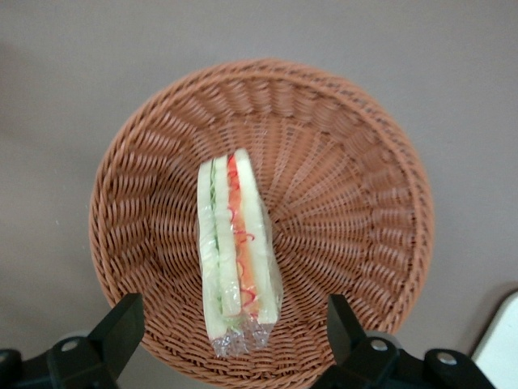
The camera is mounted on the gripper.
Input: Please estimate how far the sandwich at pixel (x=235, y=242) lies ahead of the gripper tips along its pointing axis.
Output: 65 mm
